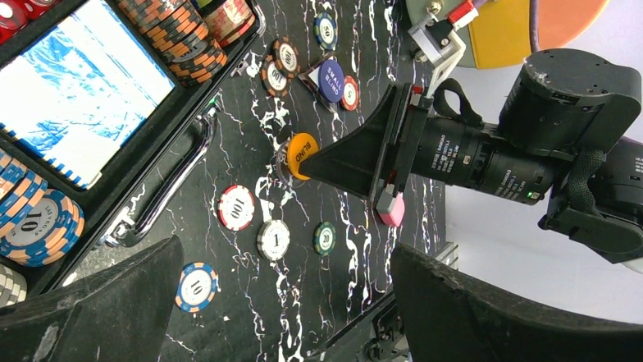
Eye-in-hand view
Right or left: which way to slide the gripper toward the blue-patterned deck at pixel <70, 90>? Reply in plain English.
Answer: Left, as far as I can tell.
what's the forward distance to the blue-patterned deck at pixel <70, 90> from the fingertips along the approach axis
[metres] Round it. Reply in plain English.
Answer: 0.08 meters along the approach axis.
